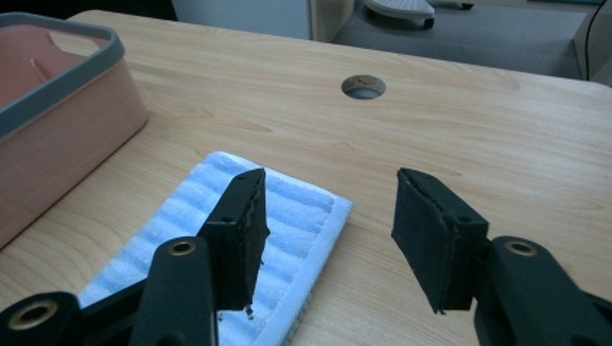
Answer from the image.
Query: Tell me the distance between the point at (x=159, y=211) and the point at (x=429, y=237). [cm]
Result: That's roughly 20.7 cm.
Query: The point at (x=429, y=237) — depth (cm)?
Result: Close to 7.7 cm.
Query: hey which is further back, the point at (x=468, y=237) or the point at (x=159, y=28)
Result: That would be the point at (x=159, y=28).
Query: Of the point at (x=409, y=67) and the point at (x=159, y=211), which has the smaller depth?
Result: It's the point at (x=159, y=211).
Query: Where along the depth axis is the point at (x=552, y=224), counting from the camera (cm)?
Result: Somewhere near 22.3 cm.
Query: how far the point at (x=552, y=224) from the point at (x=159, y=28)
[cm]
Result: Roughly 56.0 cm in a straight line.
